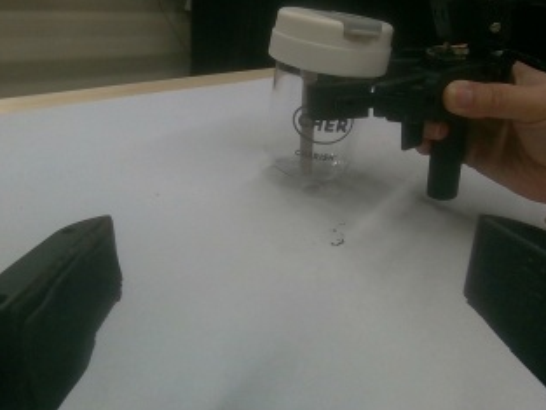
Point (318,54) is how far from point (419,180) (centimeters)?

about 17.9 cm

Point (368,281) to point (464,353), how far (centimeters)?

about 6.0 cm

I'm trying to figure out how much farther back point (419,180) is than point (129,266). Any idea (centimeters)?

about 15.4 cm

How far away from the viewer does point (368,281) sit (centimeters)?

about 23.0 cm

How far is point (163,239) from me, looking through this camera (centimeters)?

about 22.9 cm

